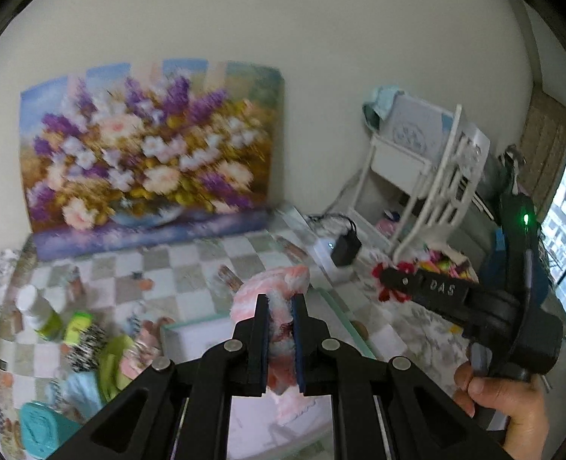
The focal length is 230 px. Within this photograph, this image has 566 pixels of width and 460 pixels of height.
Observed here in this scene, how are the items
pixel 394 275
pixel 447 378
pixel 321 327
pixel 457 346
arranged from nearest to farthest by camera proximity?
pixel 321 327, pixel 394 275, pixel 447 378, pixel 457 346

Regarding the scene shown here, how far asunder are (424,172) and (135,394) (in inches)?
26.38

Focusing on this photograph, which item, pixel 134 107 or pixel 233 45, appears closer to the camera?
pixel 134 107

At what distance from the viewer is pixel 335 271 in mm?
479

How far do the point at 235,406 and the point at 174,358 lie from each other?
0.114 m

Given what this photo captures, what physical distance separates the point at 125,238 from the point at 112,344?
24.5 cm

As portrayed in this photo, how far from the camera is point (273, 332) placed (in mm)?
101

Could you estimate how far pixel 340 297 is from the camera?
45.5cm

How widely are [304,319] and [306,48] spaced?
58.5 centimetres

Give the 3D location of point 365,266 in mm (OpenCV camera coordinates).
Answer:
(211, 91, 556)

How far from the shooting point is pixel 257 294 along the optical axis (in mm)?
127

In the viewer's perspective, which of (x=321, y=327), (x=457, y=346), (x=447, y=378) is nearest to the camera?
(x=321, y=327)

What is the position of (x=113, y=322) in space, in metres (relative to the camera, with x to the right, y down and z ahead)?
(-0.286, 0.153, 0.290)

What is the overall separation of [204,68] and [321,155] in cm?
40.2

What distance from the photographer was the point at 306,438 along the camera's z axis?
219 millimetres

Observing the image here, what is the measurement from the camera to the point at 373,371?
0.065m

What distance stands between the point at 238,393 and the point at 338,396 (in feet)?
0.111

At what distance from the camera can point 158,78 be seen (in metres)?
0.326

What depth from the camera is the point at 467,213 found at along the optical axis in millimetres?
684

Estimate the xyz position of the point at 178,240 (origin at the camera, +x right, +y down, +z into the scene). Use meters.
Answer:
(-0.235, 0.022, 0.484)

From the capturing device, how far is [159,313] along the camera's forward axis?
13.12 inches

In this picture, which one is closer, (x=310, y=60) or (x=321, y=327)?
(x=321, y=327)

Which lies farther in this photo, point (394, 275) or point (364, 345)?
point (364, 345)
